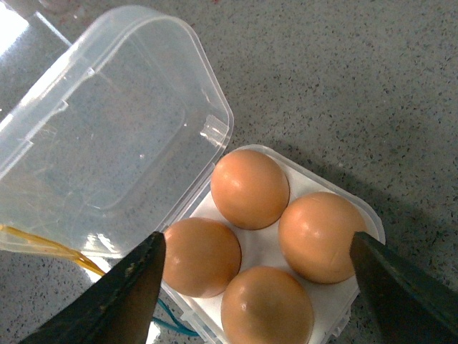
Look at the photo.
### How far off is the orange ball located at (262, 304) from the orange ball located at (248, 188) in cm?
5.3

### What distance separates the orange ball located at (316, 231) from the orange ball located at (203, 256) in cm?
5.5

